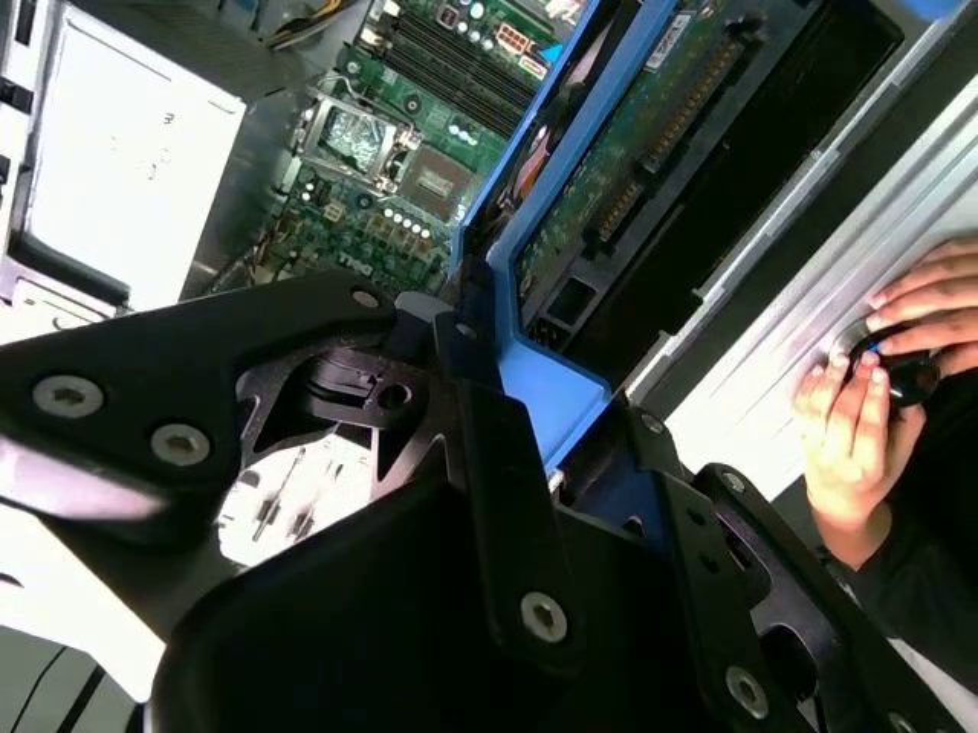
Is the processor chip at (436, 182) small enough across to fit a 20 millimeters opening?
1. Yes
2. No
2
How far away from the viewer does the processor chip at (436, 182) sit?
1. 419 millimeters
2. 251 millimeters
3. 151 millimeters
1
